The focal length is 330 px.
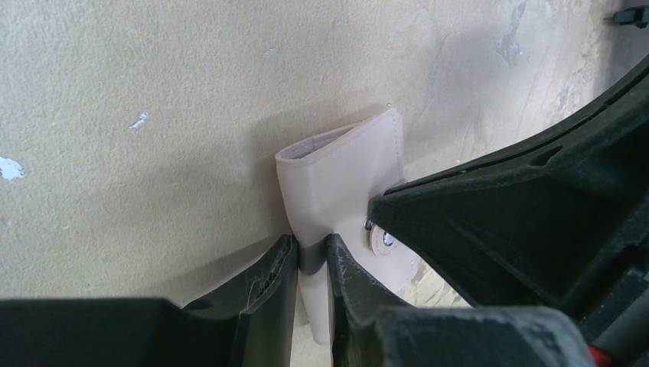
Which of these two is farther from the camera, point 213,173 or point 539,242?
point 213,173

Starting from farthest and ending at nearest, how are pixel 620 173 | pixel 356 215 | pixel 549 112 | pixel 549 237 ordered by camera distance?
pixel 549 112, pixel 356 215, pixel 549 237, pixel 620 173

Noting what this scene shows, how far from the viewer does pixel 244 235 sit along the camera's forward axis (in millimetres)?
144

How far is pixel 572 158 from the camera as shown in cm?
8.2

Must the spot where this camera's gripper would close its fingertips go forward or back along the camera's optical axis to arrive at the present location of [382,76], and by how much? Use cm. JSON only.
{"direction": "forward", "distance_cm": 1.8}

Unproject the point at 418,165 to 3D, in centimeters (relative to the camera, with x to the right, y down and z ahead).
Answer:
(5.4, -1.3, 20.1)

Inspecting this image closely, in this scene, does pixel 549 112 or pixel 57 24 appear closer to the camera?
pixel 57 24

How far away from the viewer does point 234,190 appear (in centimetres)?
13.6

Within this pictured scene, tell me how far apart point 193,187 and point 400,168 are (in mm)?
99

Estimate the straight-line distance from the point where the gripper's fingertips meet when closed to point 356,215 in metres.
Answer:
0.025

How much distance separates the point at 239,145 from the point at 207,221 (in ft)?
0.109

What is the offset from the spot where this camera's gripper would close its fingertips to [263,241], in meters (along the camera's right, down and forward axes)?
(-0.022, 0.000, 0.002)

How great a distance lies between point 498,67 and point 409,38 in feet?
0.303

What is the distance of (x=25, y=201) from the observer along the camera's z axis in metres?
0.098

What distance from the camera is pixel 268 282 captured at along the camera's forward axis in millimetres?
89

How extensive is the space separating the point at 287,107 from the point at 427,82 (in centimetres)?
9.1

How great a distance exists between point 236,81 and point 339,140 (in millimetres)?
47

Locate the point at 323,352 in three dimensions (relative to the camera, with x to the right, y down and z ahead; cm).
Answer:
(-0.4, 9.8, 19.3)

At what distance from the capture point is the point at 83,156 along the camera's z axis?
0.103 meters

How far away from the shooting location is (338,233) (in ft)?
0.501

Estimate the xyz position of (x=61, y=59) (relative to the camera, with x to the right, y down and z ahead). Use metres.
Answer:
(-0.078, -0.037, 0.095)

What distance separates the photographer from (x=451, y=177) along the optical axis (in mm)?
126

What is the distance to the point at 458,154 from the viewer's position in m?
0.223

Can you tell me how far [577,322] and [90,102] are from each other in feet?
0.519

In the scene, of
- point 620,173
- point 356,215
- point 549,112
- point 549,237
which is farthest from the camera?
point 549,112

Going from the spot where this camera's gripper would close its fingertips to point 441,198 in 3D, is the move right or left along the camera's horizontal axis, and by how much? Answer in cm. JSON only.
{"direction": "right", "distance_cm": 4.9}
